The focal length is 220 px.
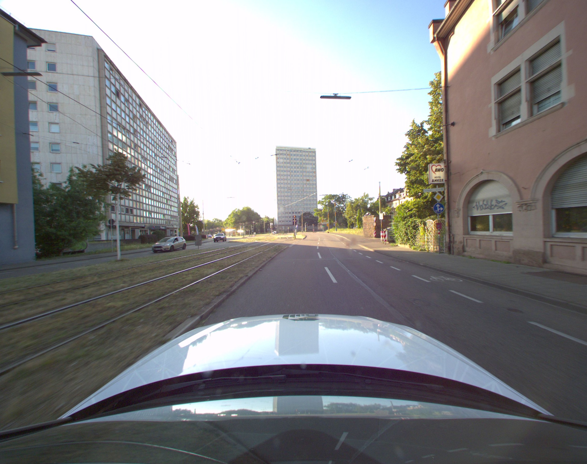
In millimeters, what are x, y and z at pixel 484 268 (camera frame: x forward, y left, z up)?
(7861, -6708, -1337)

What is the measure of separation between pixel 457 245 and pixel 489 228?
1.81 m

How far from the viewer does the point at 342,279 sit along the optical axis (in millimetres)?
7114

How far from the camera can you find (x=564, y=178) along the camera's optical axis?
7.00 meters

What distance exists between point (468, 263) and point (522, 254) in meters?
1.66

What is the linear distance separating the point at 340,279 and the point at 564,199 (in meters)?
7.63

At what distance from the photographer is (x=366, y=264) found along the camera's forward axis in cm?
1029

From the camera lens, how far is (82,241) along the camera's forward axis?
19434 mm

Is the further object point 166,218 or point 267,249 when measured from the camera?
point 166,218

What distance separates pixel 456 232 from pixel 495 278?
19.7ft

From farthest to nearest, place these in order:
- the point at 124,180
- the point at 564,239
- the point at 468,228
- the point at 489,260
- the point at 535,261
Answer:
the point at 124,180, the point at 468,228, the point at 489,260, the point at 535,261, the point at 564,239

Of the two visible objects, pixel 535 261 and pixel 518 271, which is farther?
pixel 535 261

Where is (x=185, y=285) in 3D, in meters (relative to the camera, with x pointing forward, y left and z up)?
(6.01, 3.07, -1.48)

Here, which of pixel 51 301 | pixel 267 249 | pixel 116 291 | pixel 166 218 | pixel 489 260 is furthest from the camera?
pixel 166 218

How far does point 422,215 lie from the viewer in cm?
1872

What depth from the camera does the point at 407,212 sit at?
19.0m

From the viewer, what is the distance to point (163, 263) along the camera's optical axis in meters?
11.3

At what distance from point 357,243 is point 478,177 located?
15.2 meters

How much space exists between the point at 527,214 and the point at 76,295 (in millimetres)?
13990

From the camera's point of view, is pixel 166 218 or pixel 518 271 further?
pixel 166 218

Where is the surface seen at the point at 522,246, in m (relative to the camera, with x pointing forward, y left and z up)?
(8.21, -8.39, -0.57)

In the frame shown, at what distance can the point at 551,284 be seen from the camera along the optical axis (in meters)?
5.53

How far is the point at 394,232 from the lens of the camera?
19.0 metres
